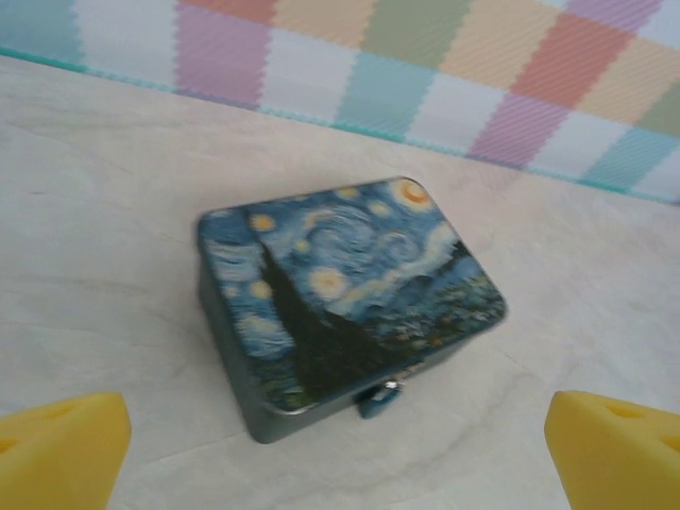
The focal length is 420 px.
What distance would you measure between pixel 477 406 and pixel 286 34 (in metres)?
0.37

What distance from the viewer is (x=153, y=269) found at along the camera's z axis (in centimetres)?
30.0

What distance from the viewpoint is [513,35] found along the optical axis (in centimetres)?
41.1

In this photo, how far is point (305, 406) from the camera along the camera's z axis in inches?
7.83

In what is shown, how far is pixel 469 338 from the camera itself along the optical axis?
255 mm

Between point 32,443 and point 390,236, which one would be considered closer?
point 32,443

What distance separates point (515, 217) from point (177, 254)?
0.35 meters

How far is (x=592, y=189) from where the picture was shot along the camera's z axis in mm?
543

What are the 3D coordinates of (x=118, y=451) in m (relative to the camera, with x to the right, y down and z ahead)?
(-0.047, 0.043, 0.090)

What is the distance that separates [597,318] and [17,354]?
0.47 meters

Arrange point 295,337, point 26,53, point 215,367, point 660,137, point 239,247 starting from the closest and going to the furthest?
point 295,337 → point 239,247 → point 215,367 → point 26,53 → point 660,137

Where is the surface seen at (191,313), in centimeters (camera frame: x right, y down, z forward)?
(-9.8, 4.0, 28.8)

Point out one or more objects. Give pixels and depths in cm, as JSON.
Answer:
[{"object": "blue swirly-painted tin box", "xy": [340, 299], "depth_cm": 24.0}, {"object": "padlock", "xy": [379, 396], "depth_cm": 26.0}]

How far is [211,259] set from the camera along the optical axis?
23.2cm

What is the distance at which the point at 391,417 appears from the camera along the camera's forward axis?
0.938 feet

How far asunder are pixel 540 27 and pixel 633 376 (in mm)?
342

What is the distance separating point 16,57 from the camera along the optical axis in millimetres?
408

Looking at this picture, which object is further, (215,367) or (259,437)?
(215,367)
